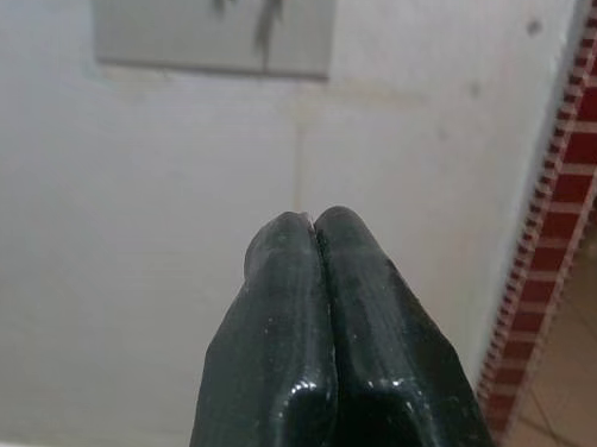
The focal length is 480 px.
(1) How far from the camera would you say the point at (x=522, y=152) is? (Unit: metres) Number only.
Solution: 0.645
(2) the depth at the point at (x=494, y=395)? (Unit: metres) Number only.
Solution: 0.780
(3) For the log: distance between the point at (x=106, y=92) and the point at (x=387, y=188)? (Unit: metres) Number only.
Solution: 0.392
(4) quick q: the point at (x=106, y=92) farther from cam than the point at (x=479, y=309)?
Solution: no
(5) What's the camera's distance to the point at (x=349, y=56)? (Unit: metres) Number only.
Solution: 0.591
